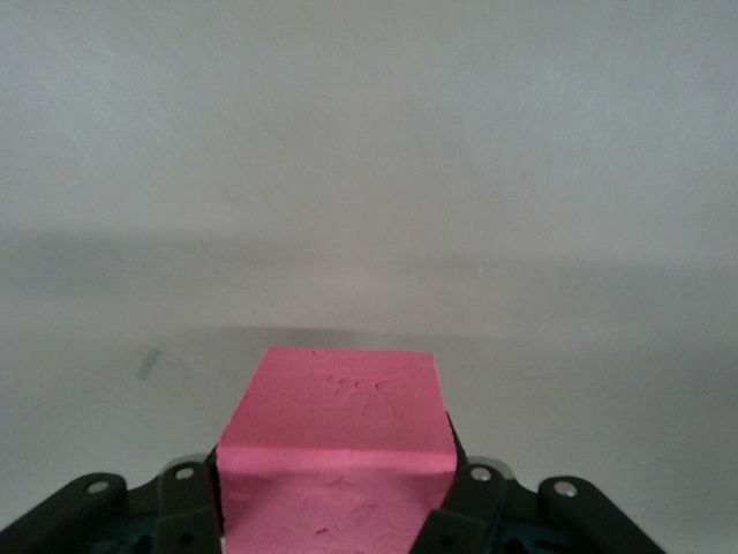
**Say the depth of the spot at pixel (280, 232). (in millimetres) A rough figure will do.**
218 millimetres

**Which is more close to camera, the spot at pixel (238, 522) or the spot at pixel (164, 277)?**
The spot at pixel (238, 522)

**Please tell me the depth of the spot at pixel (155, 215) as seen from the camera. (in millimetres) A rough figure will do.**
215 millimetres

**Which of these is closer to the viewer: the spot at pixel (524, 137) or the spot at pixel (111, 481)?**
The spot at pixel (111, 481)

